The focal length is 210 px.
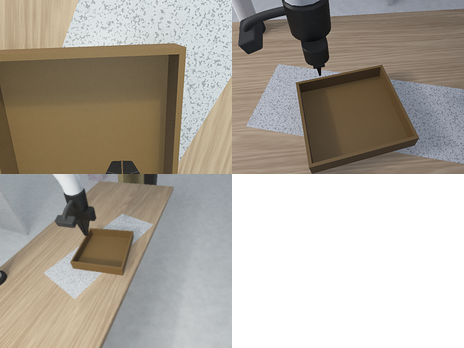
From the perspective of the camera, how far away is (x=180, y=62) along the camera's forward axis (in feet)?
0.76

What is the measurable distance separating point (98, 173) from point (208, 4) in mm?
287

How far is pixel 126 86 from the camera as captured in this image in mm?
282

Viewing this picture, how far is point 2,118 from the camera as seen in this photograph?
0.28 metres

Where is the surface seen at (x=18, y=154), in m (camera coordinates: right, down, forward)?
(-0.146, 0.101, 0.309)

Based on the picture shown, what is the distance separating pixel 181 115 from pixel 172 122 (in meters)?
0.02

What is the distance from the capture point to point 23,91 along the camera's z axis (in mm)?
279

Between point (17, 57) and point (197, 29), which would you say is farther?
point (197, 29)

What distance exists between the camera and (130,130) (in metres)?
0.30

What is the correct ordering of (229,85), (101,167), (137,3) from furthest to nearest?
(101,167), (229,85), (137,3)

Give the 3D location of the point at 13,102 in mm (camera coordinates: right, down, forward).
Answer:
(-140, 21, 283)

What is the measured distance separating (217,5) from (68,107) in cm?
23.6

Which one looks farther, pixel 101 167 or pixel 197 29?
pixel 101 167

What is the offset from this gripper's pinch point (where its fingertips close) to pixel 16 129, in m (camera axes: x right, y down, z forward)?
(-0.148, 0.008, 0.152)

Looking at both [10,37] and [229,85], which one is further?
[229,85]

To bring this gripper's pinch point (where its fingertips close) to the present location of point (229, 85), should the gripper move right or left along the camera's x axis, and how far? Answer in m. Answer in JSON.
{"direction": "right", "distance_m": 0.157}

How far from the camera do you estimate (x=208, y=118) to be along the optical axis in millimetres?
306

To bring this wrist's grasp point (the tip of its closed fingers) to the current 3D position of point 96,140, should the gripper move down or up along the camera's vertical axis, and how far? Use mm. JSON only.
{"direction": "down", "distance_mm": 27}

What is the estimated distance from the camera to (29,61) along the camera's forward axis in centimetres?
26.7

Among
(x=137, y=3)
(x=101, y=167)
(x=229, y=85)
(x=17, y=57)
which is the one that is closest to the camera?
(x=17, y=57)

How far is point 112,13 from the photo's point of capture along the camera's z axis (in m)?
0.26

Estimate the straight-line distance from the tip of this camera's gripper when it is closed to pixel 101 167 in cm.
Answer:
19.3

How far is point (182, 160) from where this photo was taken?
1.074 feet

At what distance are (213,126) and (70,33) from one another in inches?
9.71

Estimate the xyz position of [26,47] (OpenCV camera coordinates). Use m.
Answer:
(-0.115, -0.052, 0.265)

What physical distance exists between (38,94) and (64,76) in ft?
0.15

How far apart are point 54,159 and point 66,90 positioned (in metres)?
0.11
